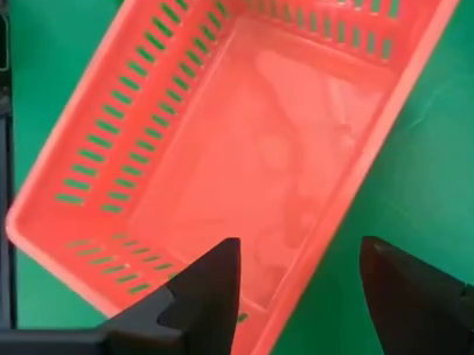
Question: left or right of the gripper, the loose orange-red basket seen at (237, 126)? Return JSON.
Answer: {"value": "left"}

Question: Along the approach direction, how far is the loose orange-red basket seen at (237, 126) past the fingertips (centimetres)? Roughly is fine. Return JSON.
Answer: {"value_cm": 10}

